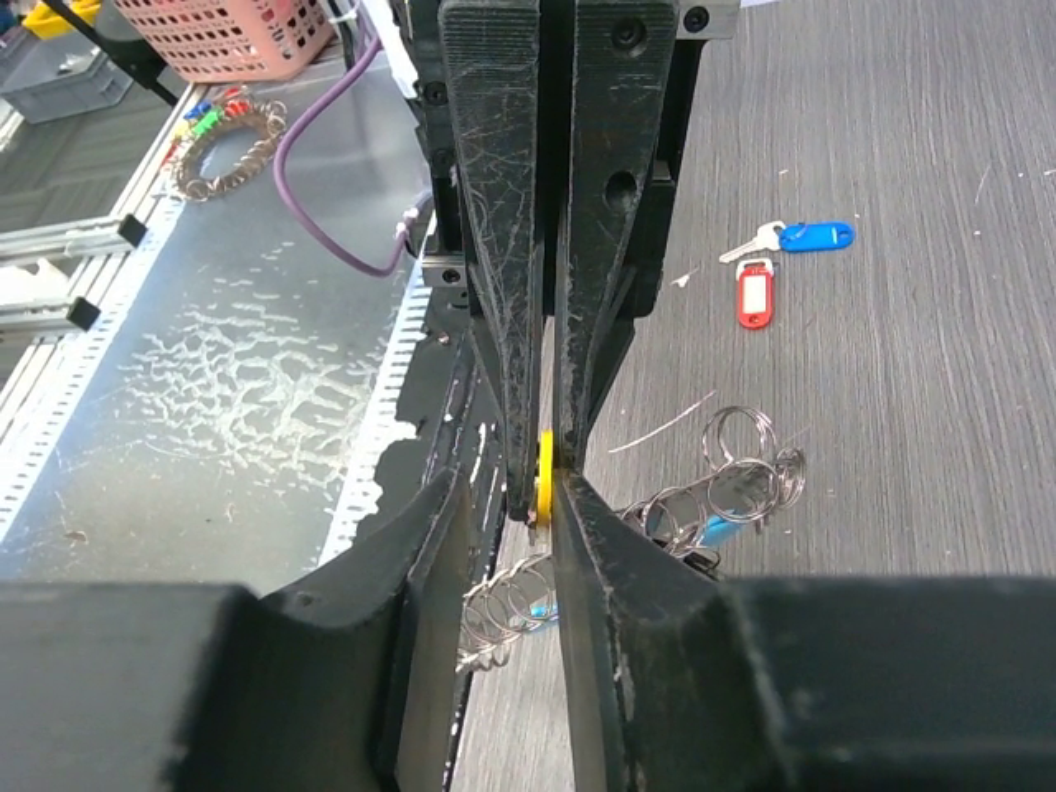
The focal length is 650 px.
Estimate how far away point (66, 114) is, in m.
3.008
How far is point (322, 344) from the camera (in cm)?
55.5
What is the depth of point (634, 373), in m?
0.449
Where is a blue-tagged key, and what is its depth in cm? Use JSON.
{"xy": [804, 238], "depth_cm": 45.4}
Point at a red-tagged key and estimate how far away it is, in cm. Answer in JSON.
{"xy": [753, 273], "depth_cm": 45.2}
